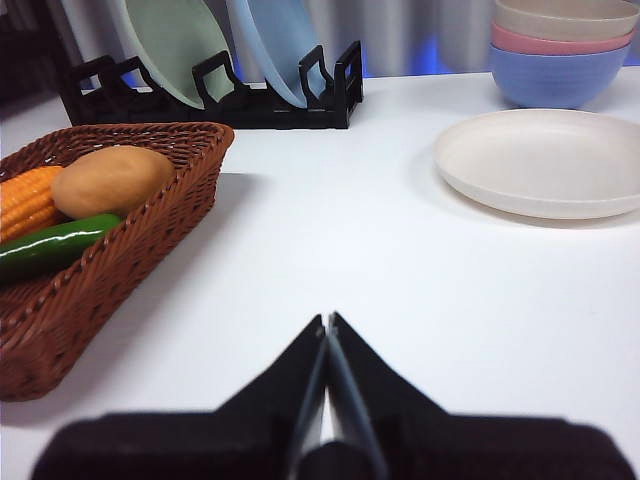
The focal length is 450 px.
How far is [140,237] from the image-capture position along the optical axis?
0.28m

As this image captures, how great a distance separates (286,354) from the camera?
0.10 metres

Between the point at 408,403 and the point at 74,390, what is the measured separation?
0.787 feet

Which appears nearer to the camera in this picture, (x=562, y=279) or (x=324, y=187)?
(x=562, y=279)

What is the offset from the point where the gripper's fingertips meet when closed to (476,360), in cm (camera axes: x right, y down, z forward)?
(8.0, 3.7, 12.3)

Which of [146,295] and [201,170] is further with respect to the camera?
[201,170]

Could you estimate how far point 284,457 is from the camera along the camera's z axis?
69mm

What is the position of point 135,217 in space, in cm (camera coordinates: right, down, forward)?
(-12.0, -1.3, 28.1)

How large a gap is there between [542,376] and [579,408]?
0.87 inches

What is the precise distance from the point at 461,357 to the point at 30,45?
2.790 ft

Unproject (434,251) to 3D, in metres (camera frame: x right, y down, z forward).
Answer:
(0.078, 0.009, 0.332)

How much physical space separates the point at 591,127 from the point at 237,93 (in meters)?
0.45

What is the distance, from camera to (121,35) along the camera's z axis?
30.84 inches

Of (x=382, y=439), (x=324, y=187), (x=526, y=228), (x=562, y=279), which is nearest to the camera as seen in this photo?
(x=382, y=439)

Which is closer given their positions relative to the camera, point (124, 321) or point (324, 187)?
point (124, 321)

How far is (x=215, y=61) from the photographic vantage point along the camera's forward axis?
612 mm

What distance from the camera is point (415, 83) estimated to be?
0.69m

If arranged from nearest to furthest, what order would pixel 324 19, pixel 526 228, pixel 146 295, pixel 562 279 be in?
pixel 562 279 < pixel 146 295 < pixel 526 228 < pixel 324 19

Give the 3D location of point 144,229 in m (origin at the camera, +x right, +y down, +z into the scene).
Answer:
(-0.117, -0.006, 0.288)

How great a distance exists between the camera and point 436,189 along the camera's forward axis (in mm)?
409

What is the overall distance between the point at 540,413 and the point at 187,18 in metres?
0.64

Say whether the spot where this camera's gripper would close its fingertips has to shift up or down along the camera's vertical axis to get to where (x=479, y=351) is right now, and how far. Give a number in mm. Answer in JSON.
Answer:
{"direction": "down", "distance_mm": 33}

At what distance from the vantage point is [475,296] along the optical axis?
0.942 ft

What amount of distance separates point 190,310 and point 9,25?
0.78 m

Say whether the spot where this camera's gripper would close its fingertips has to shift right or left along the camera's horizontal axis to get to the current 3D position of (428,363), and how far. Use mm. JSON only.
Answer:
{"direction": "right", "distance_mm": 54}

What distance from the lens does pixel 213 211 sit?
16.37 inches

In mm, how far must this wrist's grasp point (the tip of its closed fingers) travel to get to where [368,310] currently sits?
166
